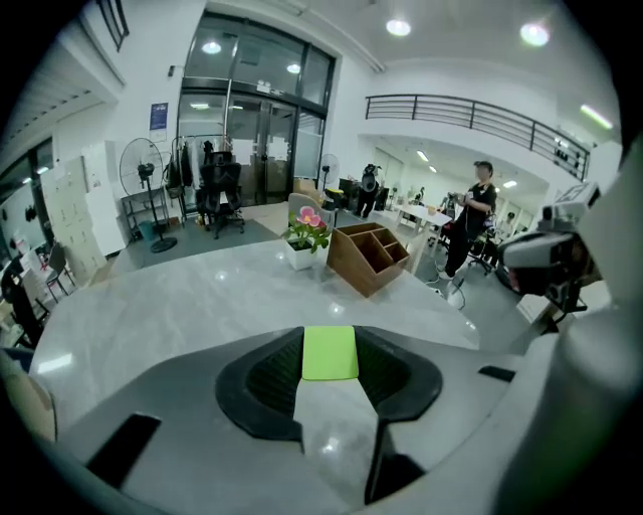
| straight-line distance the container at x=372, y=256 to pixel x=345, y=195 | 4.16 m |
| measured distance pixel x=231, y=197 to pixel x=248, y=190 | 1.59 m |
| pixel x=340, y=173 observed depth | 4.34 m |
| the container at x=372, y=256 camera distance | 0.44 m |
